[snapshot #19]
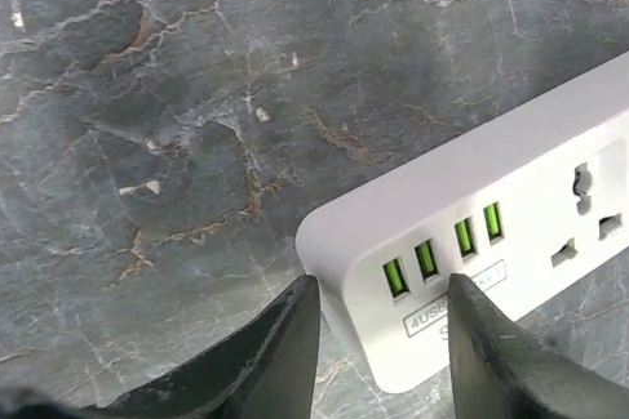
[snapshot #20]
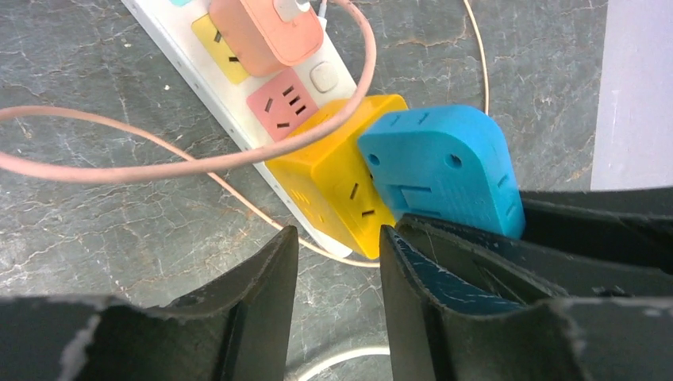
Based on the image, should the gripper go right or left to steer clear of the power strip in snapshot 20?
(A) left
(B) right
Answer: (B)
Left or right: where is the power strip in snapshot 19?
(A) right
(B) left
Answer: (A)
